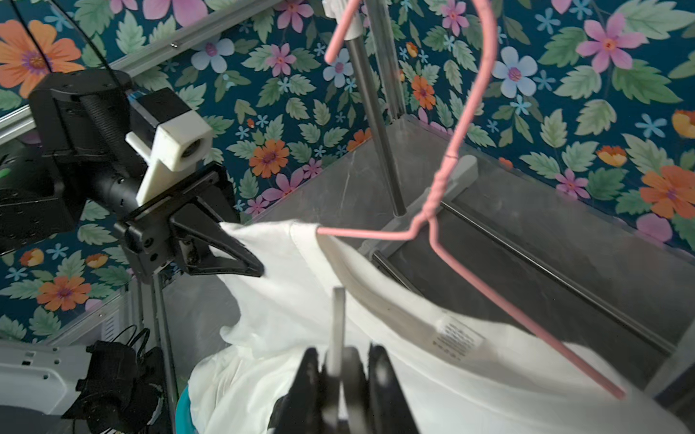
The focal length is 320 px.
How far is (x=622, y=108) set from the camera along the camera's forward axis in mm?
440

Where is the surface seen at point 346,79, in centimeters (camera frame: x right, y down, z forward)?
(-0.2, -33.6, 80.9)

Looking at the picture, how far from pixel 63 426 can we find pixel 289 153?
25.88 inches

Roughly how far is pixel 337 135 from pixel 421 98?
238mm

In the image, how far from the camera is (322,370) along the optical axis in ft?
0.301

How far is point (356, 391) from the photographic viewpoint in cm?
8.2

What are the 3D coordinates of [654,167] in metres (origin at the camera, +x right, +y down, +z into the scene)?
(0.415, -0.065, 0.450)

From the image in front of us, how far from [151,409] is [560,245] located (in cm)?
69.4

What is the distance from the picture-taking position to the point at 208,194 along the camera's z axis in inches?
10.40

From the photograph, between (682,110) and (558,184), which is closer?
(682,110)

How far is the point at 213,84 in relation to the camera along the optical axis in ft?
2.125

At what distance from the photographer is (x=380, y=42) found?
2.519 feet

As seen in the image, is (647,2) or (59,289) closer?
(647,2)

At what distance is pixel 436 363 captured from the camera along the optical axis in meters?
0.198

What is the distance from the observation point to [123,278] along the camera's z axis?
0.774 metres

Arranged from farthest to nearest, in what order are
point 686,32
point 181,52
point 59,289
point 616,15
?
1. point 59,289
2. point 181,52
3. point 616,15
4. point 686,32

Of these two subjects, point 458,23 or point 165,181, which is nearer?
point 165,181

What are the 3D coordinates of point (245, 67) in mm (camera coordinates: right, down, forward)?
(-220, -304, 664)

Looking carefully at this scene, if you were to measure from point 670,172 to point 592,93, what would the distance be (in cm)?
13.4

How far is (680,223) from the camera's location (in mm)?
463

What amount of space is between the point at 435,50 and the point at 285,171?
455 mm

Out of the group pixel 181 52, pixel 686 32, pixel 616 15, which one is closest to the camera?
pixel 686 32

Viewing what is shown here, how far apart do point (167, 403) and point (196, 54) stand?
587 mm
